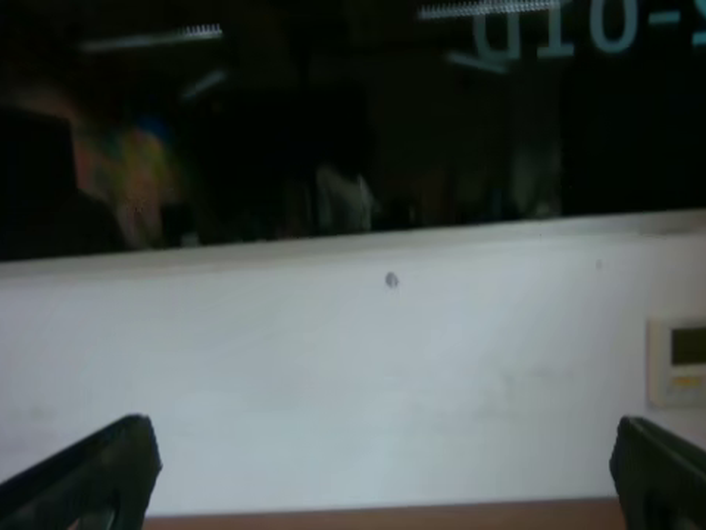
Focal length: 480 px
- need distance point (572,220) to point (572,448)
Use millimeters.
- 319 millimeters or so.
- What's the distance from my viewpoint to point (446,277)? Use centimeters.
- Estimated at 64 centimeters.
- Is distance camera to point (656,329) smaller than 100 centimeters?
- Yep.
